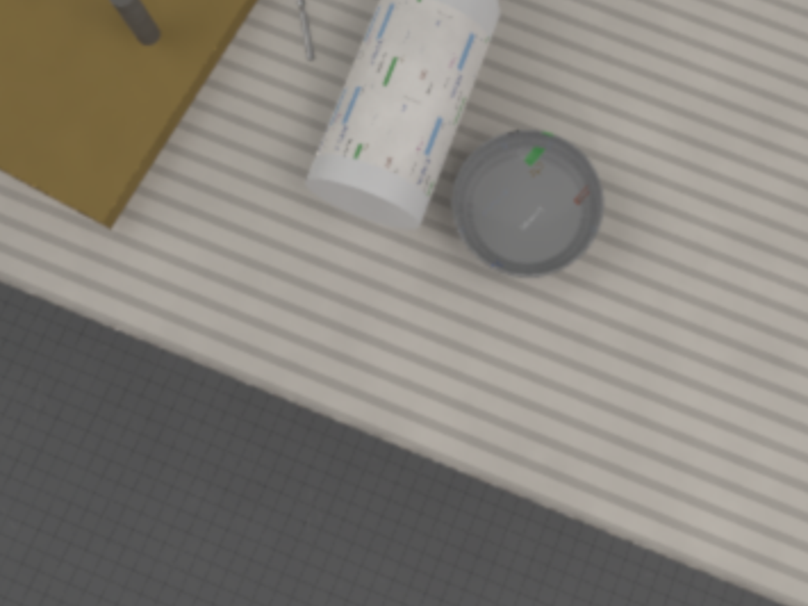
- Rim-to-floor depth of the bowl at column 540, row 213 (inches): 0.8
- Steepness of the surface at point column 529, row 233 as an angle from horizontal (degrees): 0
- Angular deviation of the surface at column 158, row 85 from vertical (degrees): 90
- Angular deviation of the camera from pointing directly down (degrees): 11
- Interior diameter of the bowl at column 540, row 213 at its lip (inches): 3.3
